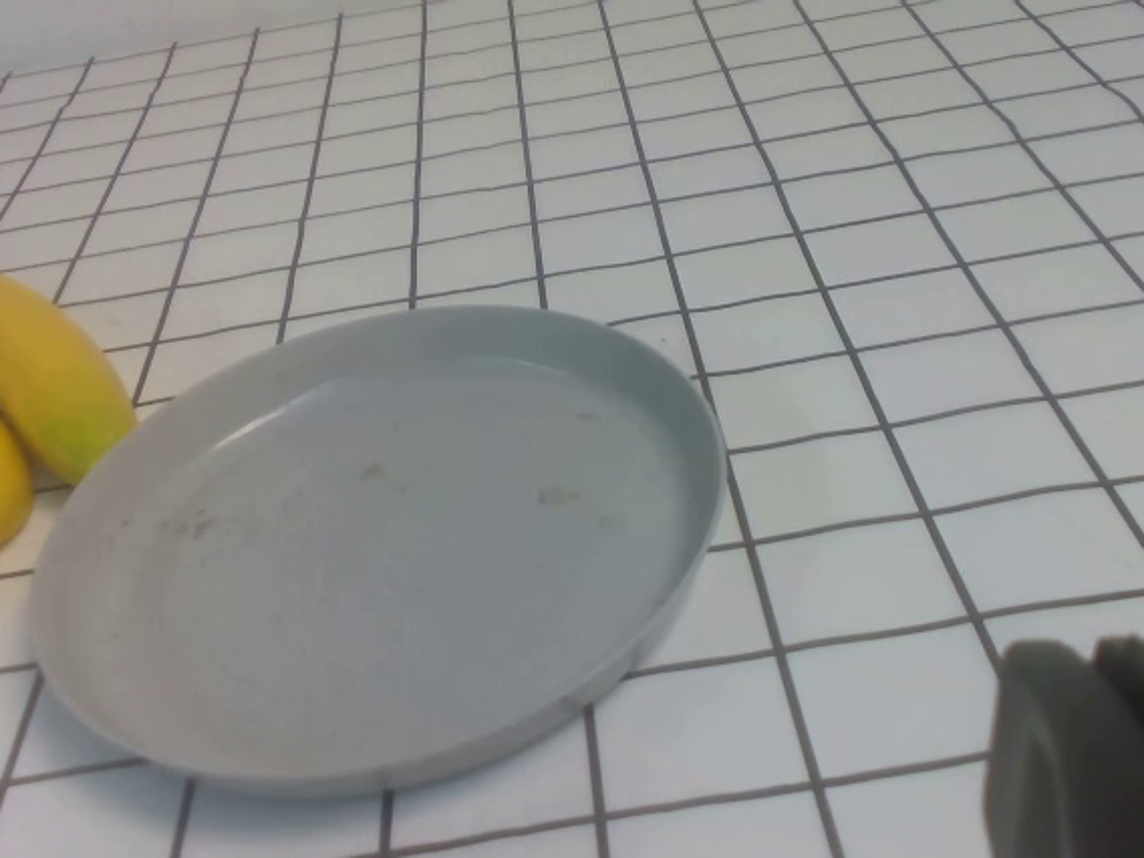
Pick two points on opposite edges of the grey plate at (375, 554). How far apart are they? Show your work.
Real span ≈ 18.5 cm
Edge pixels: (45, 673), (717, 435)
Span in pixels = sqrt((717 - 45)^2 + (673 - 435)^2) = 713 px
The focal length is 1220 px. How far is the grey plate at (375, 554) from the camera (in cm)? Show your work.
Distance = focal length * real span / span in pixels = 1220 * 18.5 / 713 = 31.7 cm
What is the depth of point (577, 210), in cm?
49.1
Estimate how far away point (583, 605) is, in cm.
32.0
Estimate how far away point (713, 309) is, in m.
0.423
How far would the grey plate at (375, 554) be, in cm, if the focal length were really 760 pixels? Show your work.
Distance = focal length * real span / span in pixels = 760 * 18.5 / 713 = 19.7 cm
